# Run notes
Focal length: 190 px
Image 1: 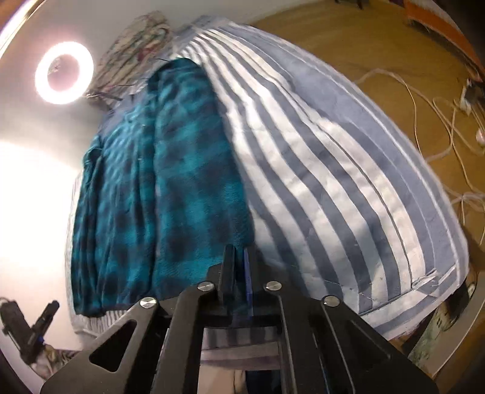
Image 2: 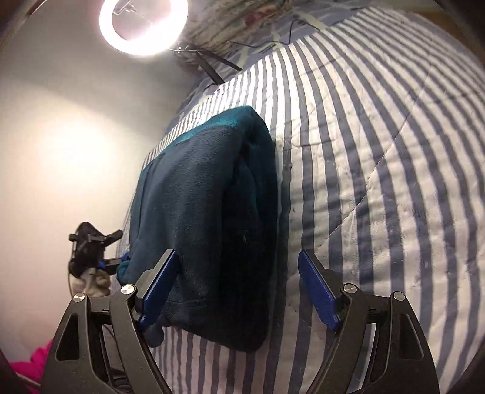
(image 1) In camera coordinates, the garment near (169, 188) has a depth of 19.0 centimetres.
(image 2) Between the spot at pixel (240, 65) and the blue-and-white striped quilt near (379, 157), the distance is 58.4 centimetres.
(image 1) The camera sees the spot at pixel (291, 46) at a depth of 20.1 centimetres.
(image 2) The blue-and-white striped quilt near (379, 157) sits 11.2 centimetres from the camera.
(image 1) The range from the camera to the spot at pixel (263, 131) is 17.2 centimetres.
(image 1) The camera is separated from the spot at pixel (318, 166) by 13.7 centimetres.
